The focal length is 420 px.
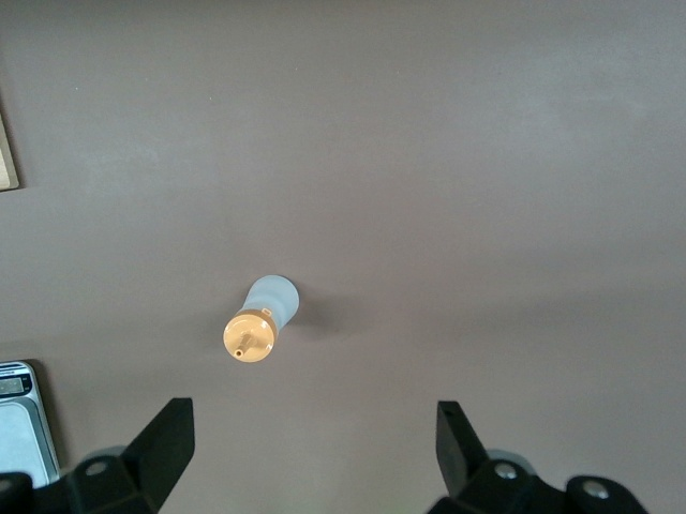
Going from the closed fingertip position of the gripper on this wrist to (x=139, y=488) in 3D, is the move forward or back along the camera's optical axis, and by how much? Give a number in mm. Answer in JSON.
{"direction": "back", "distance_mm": 50}

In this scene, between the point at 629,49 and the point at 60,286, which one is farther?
the point at 60,286

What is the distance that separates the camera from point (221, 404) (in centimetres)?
61.1

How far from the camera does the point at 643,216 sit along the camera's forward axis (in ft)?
1.840

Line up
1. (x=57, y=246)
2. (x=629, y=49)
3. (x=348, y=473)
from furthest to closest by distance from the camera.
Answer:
(x=348, y=473)
(x=57, y=246)
(x=629, y=49)

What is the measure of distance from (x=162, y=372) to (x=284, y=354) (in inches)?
7.16

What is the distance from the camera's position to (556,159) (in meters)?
0.548

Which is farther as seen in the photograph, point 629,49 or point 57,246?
point 57,246

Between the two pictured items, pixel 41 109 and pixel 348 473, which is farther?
pixel 348 473

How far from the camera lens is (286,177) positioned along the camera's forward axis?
0.553 metres

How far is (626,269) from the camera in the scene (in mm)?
573

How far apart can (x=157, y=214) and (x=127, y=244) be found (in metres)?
0.061

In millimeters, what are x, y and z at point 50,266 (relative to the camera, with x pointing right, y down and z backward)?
(-414, 10, -577)

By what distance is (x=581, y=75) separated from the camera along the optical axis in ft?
1.737

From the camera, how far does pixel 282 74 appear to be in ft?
1.742

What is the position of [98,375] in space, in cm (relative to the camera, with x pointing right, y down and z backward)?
(-36.3, 17.2, -60.4)

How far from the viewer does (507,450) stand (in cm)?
62.1

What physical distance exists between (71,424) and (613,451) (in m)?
0.818

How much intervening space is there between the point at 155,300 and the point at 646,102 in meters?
0.713

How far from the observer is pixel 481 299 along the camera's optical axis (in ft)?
1.907

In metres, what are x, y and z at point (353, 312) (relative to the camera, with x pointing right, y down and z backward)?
(0.011, 0.075, -0.585)

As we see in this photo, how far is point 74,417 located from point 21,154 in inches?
15.10

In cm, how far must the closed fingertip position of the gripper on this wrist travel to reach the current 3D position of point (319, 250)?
41.4

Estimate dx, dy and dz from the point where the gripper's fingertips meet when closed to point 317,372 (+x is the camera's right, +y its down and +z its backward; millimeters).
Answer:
(-29, 105, -438)

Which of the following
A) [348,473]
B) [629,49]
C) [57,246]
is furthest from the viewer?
[348,473]

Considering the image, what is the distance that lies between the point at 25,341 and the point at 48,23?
1.424 ft

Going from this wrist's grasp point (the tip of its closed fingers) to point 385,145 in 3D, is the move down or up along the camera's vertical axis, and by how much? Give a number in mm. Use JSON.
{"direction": "up", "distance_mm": 209}
